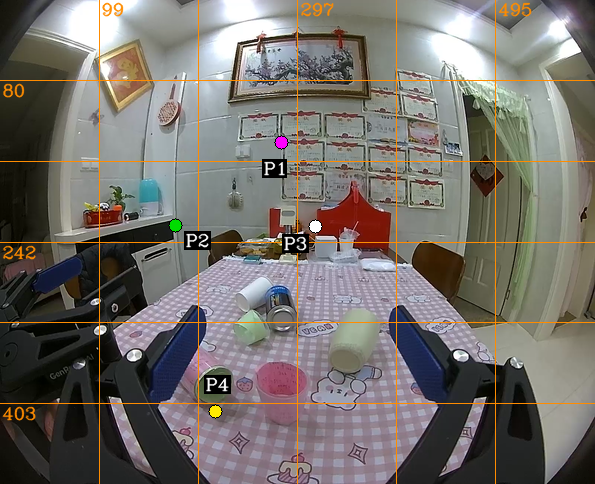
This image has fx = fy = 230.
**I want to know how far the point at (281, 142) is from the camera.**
~1.37 m

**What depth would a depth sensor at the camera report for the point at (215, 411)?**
~0.24 m

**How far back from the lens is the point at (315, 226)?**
~1.44 m

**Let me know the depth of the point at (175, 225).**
~1.57 m

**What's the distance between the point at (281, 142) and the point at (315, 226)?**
~0.58 m

